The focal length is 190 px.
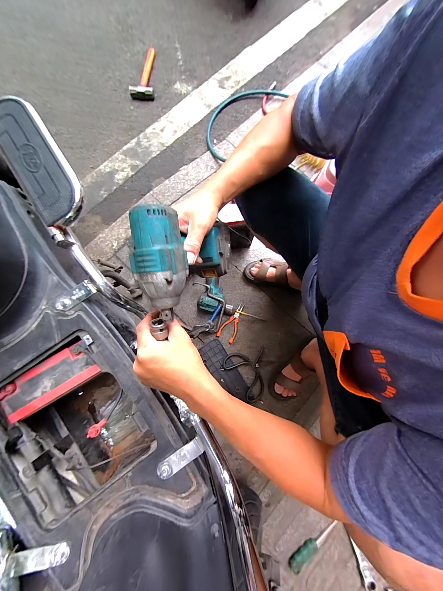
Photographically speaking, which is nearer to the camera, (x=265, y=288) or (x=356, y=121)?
(x=356, y=121)

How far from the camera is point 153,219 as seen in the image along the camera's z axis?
0.21 metres

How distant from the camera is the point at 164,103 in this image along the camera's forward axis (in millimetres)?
973

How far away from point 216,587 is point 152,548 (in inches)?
3.82

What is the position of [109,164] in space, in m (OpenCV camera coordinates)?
(-0.532, -0.625, 0.888)

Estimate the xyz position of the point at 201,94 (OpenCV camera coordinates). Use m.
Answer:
(-0.102, -1.043, 0.971)

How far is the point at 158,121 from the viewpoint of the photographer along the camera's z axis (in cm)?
94.0

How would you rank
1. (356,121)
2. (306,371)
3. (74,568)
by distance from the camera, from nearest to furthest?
(356,121), (74,568), (306,371)

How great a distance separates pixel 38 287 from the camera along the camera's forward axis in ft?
1.10

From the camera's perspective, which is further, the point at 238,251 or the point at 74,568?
the point at 238,251

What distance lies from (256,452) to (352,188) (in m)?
0.36

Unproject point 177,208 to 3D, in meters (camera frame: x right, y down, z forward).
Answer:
(-0.063, -0.124, 0.267)

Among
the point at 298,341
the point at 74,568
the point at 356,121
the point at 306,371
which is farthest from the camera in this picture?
the point at 298,341

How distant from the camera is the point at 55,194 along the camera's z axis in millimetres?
318

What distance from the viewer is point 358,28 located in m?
1.10

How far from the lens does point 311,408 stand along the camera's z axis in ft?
2.10

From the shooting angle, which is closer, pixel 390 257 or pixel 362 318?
pixel 390 257

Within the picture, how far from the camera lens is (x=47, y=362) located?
35.1cm

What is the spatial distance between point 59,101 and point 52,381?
135.2cm

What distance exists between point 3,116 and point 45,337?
388 mm

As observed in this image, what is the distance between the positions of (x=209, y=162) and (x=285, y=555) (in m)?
1.46

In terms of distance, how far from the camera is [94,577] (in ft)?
0.80

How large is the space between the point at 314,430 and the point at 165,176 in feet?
3.94
